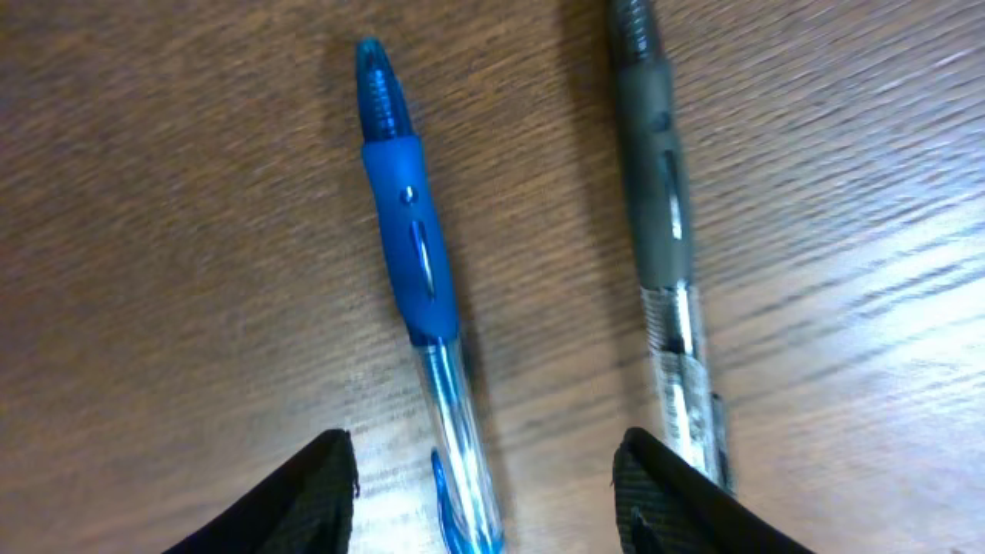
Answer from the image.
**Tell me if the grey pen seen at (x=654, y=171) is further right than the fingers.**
Yep.

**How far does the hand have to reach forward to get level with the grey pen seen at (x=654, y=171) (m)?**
~0.018 m.

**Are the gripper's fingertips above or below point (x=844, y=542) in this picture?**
Above.

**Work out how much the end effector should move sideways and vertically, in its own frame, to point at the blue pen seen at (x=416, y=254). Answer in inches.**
Left 0.5 in / up 1.4 in.

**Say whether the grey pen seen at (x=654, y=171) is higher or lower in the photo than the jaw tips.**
Higher.

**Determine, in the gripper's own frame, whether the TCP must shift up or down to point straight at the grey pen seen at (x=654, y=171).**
Up.

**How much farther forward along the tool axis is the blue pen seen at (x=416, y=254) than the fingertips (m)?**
~0.016 m.

